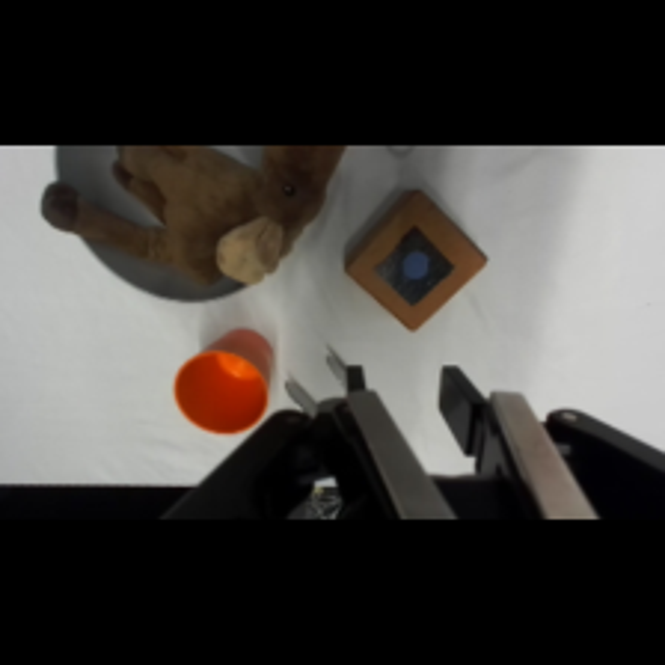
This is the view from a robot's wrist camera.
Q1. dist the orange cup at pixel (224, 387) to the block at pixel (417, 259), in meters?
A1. 0.227 meters

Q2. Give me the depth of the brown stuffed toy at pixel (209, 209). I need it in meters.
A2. 0.237 meters

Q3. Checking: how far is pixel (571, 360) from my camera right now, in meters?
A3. 0.376 meters

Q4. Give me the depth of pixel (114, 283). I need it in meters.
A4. 0.355 meters

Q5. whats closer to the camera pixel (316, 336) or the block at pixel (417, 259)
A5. The block at pixel (417, 259)

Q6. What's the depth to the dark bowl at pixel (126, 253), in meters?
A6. 0.293 meters

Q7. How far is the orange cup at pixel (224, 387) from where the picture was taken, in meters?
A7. 0.368 meters

